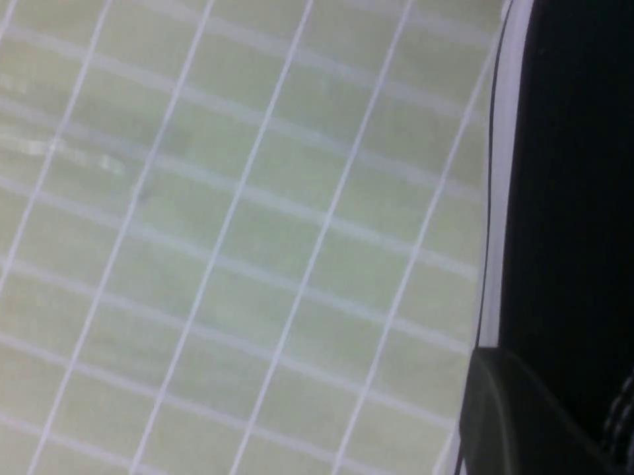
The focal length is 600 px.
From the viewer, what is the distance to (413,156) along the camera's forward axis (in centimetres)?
31.1

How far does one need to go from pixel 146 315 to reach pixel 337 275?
10.0 centimetres

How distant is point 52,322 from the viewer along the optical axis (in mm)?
298

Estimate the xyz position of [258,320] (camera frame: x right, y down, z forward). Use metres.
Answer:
(-0.030, 0.043, 0.303)

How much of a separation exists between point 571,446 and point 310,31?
266 mm

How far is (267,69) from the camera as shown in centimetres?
31.0

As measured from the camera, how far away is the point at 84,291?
30.0 centimetres

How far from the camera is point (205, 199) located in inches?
12.00

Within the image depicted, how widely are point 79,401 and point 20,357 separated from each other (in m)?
0.04

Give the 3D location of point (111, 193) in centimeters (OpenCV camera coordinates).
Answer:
(-10.6, -2.3, 30.2)

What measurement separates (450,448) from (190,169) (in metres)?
0.19

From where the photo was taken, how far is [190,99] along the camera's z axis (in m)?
0.31

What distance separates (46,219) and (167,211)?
6.2cm

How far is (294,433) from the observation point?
11.93 inches

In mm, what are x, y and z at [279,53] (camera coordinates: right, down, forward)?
(-19, -96, 311)

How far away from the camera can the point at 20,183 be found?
300 millimetres

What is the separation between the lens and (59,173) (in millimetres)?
302

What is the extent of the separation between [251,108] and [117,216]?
0.292ft
